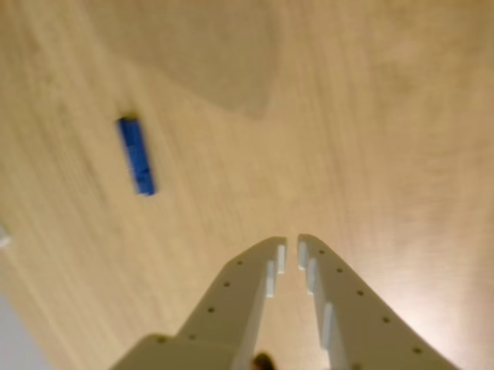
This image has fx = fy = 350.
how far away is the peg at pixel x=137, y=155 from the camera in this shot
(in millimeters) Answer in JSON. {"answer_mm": 198}
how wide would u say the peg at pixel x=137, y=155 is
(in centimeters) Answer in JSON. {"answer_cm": 1.2}
